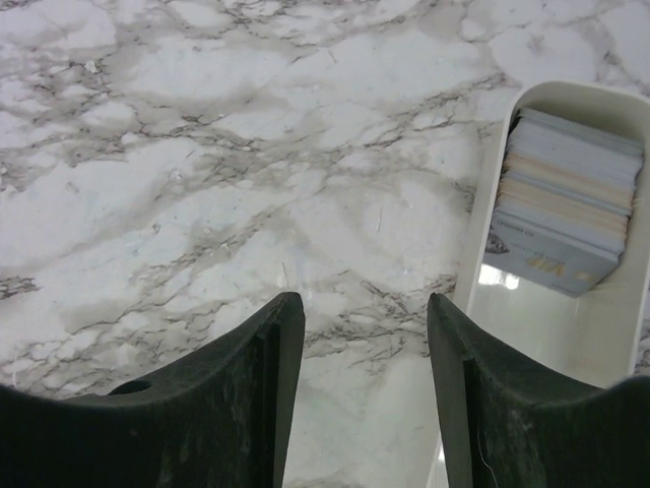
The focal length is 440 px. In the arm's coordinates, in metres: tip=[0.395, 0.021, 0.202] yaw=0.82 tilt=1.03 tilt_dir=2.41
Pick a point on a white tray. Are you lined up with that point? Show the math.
White tray: at (575, 334)
Spot straight below the gripper: (381, 311)
Offset right in the image ≈ 0.142 m
Offset up in the image ≈ -0.018 m
Image right, in the arm's axes = (cos(yaw), sin(yaw)) = (cos(0.82), sin(0.82)) = (0.682, 0.731)
Image up, in the arm's axes = (-sin(yaw), cos(yaw)) = (-0.731, 0.682)
Move = offset right × image right + offset up × image up = 0.142 × (0.682, 0.731) + (-0.018) × (-0.731, 0.682) = (0.110, 0.092) m
Goal = tip + move = (0.395, 0.021) + (0.110, 0.092) = (0.505, 0.113) m
Distance to move = √(0.110² + 0.092²) = 0.143 m
Lined up (within 0.02 m)? 0.143 ≥ 0.02, so no
